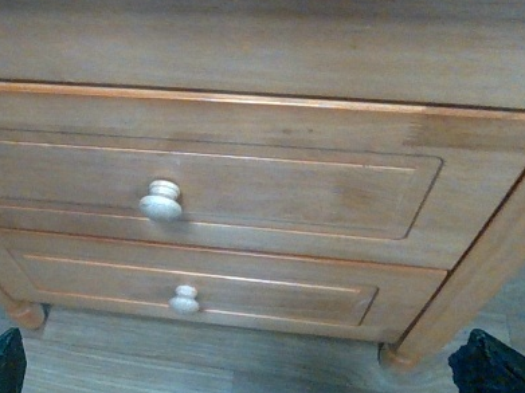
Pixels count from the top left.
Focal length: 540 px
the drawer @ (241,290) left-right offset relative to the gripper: right 32 mm
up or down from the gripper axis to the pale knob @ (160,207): down
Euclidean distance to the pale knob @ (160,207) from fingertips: 210 mm
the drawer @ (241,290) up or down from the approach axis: down
